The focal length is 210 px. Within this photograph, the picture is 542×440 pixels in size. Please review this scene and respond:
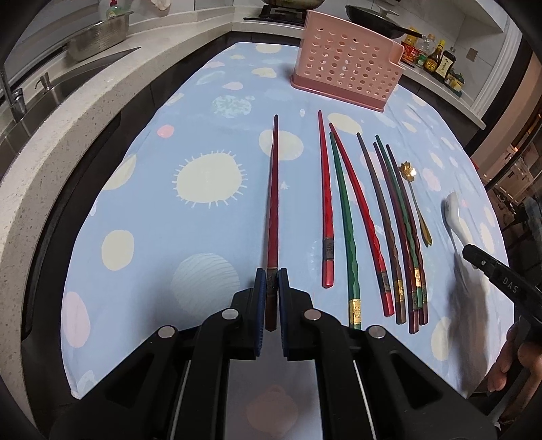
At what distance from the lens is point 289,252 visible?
157mm

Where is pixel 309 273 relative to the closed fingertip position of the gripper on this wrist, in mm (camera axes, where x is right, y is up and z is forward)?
(29, -5, 20)

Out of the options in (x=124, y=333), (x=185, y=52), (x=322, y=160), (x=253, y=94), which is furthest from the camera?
(x=185, y=52)

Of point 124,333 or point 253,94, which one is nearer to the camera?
point 124,333

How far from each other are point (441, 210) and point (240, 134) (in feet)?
0.912

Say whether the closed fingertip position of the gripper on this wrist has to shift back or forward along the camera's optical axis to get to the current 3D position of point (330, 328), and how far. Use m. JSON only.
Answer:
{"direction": "back", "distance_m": 0.065}

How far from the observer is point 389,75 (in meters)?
0.250

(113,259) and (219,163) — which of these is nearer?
(113,259)

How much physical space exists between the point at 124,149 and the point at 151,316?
0.228 m

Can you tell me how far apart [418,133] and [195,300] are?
45.2 centimetres

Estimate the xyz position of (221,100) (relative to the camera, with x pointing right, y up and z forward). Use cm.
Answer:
(-6.7, 16.0, 24.2)

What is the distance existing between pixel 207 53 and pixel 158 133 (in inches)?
15.38

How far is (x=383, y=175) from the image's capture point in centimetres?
21.9

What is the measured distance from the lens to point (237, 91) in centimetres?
25.9

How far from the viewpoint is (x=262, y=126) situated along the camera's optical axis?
0.226 m

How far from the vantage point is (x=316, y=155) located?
215 millimetres

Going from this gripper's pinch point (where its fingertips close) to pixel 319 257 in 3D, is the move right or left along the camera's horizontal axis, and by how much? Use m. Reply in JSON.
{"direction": "right", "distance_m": 0.038}

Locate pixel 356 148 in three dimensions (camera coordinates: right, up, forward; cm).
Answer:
(10.7, 9.0, 23.6)

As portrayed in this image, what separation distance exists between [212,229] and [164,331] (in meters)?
0.102

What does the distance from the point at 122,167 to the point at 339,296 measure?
236mm

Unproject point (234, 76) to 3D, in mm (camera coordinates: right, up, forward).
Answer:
(-63, 243, 289)

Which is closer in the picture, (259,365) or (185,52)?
(259,365)

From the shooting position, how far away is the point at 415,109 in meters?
0.386

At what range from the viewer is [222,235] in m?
0.156

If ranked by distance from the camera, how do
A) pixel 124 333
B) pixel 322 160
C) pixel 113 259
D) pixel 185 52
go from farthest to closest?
1. pixel 185 52
2. pixel 322 160
3. pixel 113 259
4. pixel 124 333

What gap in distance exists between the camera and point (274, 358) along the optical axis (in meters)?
0.117

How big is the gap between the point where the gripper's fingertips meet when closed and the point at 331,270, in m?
0.050
